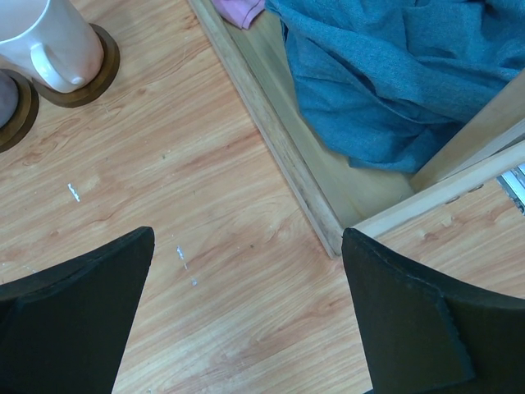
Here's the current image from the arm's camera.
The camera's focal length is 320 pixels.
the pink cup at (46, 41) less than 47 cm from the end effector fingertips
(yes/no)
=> yes
